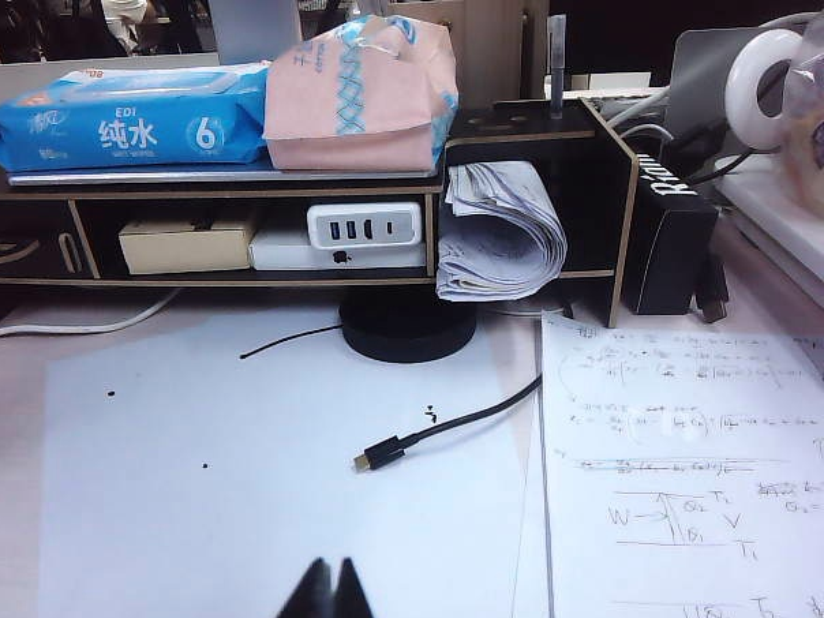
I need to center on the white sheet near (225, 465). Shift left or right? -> Left
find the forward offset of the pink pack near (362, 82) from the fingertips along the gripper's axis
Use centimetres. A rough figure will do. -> 34 centimetres
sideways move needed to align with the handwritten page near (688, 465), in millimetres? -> 154 millimetres right
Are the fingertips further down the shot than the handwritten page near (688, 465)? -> Yep
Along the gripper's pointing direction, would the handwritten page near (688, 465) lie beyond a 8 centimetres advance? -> Yep
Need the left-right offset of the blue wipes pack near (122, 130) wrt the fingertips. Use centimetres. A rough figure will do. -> 18 centimetres left
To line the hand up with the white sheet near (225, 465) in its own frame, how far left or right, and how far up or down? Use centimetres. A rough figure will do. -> 9 centimetres left, 16 centimetres down
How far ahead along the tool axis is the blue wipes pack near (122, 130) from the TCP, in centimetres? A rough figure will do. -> 35 centimetres
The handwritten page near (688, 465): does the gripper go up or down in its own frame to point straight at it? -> Down
